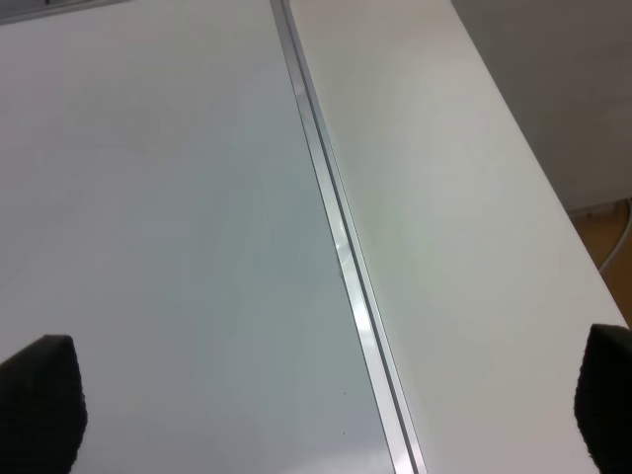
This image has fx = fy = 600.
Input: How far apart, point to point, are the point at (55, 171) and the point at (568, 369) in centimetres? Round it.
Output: 41 centimeters
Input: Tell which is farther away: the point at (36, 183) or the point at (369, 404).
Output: the point at (36, 183)
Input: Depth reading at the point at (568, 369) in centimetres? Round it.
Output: 39 centimeters
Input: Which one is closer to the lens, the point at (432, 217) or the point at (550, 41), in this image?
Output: the point at (432, 217)
